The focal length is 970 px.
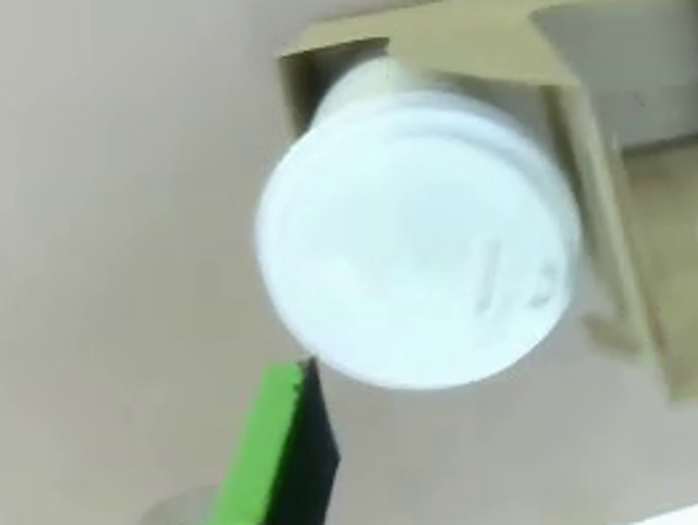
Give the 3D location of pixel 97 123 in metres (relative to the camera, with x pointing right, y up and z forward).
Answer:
(-0.119, 0.062, 0.441)

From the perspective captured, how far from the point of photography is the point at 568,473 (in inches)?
19.22

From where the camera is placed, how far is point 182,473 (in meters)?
0.50

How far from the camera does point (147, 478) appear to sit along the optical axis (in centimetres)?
50.3

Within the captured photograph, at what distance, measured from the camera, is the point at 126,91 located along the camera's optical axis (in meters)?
0.43

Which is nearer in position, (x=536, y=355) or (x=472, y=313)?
(x=472, y=313)

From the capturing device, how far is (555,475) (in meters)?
0.49

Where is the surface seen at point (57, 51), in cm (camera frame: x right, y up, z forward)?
(-13.8, 9.4, 43.0)

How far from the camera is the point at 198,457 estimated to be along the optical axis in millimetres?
497

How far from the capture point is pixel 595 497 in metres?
0.49

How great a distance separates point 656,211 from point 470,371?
150 mm

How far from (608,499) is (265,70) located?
0.28 meters

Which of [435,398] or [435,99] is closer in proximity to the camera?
[435,99]

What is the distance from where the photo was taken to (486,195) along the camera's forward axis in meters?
0.25

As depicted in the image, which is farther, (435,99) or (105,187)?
(105,187)

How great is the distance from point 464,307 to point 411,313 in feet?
0.05

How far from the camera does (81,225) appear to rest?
0.46 meters

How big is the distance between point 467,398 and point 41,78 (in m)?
0.26

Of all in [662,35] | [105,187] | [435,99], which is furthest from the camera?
[105,187]

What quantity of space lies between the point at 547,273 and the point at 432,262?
0.03 metres

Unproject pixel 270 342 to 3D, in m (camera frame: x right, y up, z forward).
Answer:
(-0.039, -0.039, 0.471)

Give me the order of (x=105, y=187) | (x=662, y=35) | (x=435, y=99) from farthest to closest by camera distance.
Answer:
1. (x=105, y=187)
2. (x=662, y=35)
3. (x=435, y=99)

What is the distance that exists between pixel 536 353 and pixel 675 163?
0.12 meters
